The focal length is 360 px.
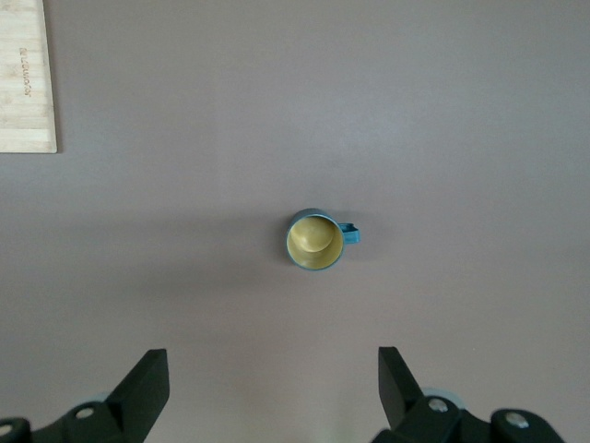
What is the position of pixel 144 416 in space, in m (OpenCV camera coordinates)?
(-0.055, 0.069, 0.126)

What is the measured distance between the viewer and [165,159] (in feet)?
1.891

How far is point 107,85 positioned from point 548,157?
2.346 feet

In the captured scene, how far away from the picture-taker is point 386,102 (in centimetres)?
55.9

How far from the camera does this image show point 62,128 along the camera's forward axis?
570 mm

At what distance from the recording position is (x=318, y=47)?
1.795 ft

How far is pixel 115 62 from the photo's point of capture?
1.815 feet

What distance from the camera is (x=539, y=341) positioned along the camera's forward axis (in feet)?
2.035

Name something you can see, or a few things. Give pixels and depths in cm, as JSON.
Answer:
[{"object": "dark teal ribbed cup", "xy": [315, 241], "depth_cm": 59.0}]

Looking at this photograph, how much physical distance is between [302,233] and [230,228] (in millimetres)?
121

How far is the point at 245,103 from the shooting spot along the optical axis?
0.562m

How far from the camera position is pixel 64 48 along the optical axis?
55.0 centimetres

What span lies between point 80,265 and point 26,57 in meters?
0.335

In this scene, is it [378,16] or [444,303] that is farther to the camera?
[444,303]

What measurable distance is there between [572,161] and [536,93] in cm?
12.6

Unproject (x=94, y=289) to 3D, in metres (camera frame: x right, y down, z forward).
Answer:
(-0.351, 0.115, 0.613)

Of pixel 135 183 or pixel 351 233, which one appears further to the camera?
pixel 135 183

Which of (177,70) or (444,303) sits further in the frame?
(444,303)
